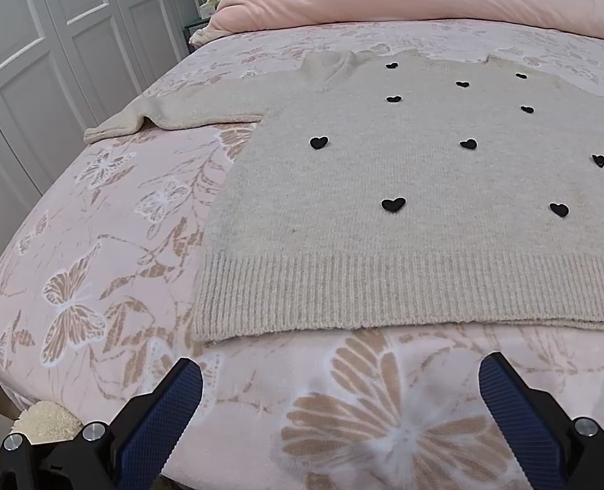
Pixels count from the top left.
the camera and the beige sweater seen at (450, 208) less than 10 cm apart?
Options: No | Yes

No

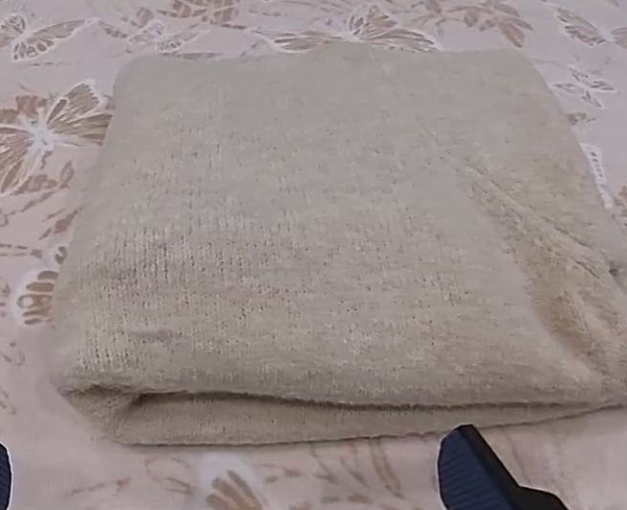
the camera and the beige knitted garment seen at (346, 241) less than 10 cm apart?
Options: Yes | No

No

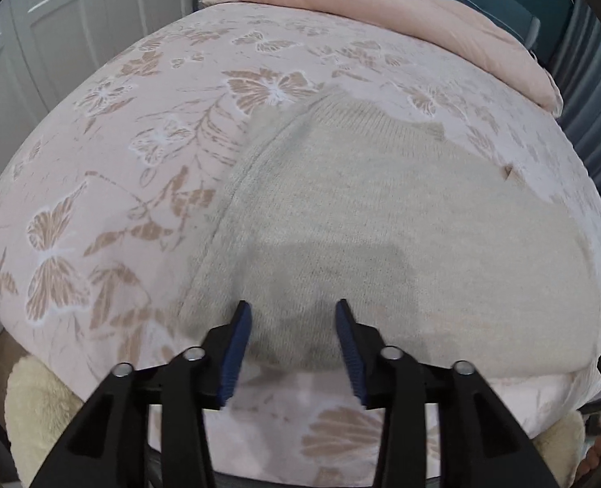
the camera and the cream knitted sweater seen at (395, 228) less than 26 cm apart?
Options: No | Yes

Yes

